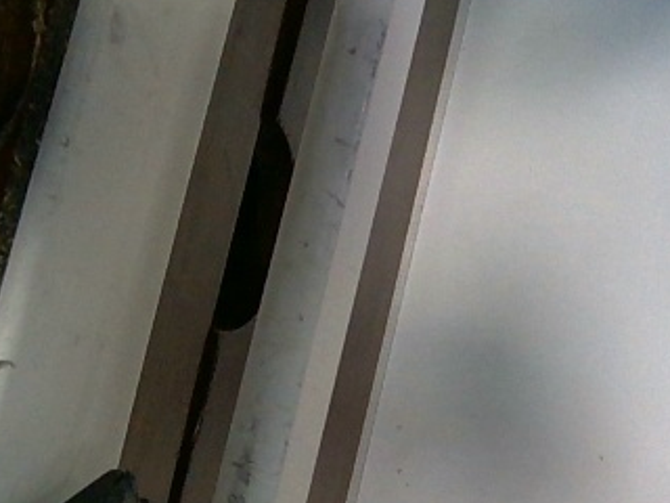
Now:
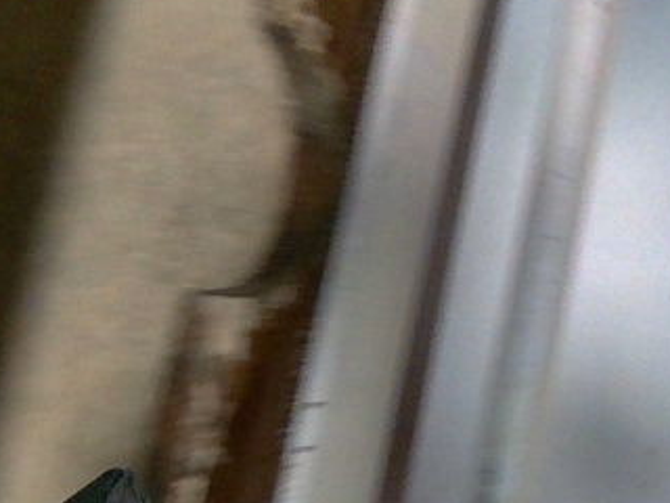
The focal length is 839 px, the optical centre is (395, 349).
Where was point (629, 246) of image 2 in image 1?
out of view
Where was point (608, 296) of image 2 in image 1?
[661, 279]
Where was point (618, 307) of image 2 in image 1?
out of view
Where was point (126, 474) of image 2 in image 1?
on the gripper
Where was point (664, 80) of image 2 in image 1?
out of view
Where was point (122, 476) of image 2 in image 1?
on the gripper
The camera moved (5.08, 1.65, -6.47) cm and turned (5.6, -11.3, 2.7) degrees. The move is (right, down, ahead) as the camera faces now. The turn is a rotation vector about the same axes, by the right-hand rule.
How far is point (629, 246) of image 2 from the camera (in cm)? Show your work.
Match in image 1: out of view, so can't triangulate
Estimated depth ≈ 29.1 cm
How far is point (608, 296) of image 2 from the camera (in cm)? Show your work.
Match in image 1: (661, 279)
Lens distortion: small
Without the rotation = (661, 279) rotated by (-5.6, 11.3, -2.7) degrees = (854, 341)
Shift in x = 854 - 608 = 246 px
Pixels from centre = 854 - 395 = 459 px
Depth = (focal length × move right - pixels from centre × move ahead) / shift = (839 × 5.08 - 459 × (-6.47)) / 246 = (4262.12 - (-2969.73)) / 246 = 7231.85 / 246 = 29.4 cm
